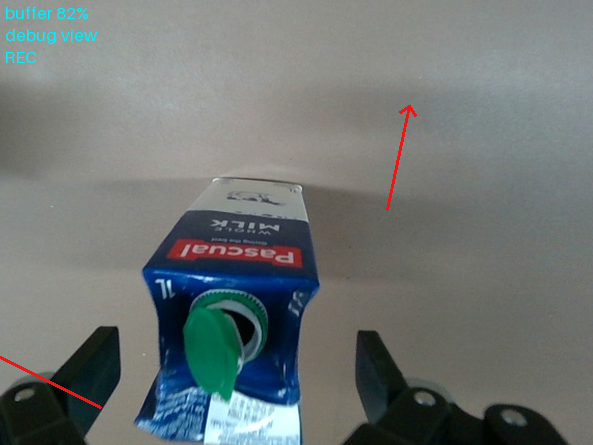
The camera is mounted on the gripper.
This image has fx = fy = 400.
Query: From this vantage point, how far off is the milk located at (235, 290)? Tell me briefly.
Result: 151 millimeters from the camera.
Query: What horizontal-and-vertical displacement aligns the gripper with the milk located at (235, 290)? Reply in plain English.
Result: 0 millimeters to the left and 29 millimeters up, then it's aligned.
